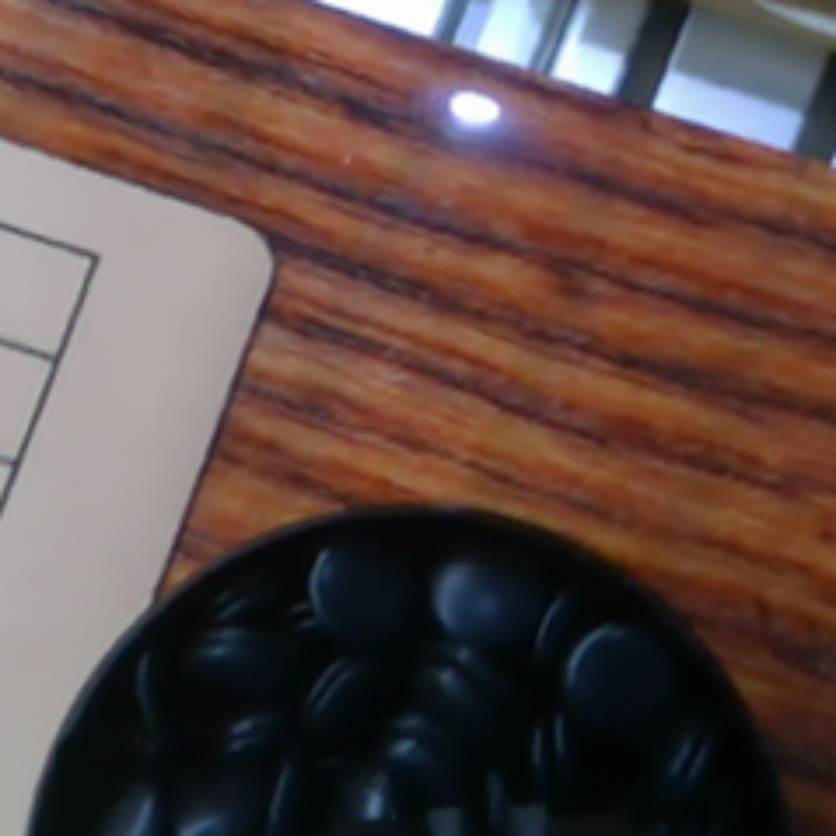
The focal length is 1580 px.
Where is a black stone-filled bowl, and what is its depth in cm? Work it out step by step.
Location: (407, 662)
Opposite edges: (56, 741), (728, 682)
Size in pixels = √((728 - 56)² + (741 - 682)²) = 675 px
Real size ≈ 11.3 cm
Distance from the camera = focal length · real size / size in pixels = 1580 · 11.3 / 675 = 26.5 cm
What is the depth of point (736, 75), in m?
0.336
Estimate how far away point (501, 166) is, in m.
0.329
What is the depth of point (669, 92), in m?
0.335
